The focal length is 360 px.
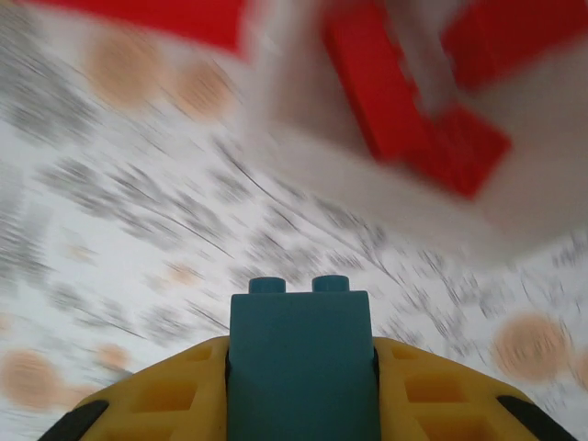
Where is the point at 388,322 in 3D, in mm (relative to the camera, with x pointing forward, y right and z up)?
(195, 50, -56)

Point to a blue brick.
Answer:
(298,340)

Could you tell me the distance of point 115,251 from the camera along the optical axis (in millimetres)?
199

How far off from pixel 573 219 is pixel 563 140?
0.04 m

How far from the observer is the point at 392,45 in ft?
0.46

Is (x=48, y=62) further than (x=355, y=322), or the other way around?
(x=48, y=62)

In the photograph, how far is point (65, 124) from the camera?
0.19m

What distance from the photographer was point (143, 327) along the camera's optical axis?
0.20 meters

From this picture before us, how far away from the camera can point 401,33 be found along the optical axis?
16.6cm

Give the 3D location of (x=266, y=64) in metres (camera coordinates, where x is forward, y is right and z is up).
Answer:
(0.177, -0.015, 0.077)

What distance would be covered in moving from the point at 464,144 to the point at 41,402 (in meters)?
0.28

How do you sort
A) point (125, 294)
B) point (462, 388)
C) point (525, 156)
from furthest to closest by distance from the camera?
1. point (125, 294)
2. point (525, 156)
3. point (462, 388)

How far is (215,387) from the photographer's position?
66 millimetres

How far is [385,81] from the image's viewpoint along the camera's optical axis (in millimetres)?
143

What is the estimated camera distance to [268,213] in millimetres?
189

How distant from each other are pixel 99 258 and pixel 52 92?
9.2 cm

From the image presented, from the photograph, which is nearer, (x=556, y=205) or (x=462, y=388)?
(x=462, y=388)

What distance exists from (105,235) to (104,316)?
48 mm
